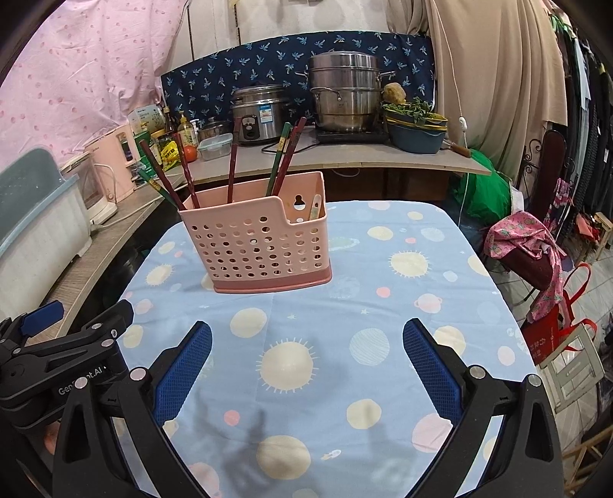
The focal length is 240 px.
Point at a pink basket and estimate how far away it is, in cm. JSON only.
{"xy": [254, 244], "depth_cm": 29.0}
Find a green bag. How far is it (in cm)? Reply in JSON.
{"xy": [488, 194], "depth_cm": 73.7}
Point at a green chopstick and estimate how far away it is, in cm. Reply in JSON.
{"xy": [286, 126], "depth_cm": 26.6}
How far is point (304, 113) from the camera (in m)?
1.076
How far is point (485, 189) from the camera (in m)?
0.736
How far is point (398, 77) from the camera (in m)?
0.841
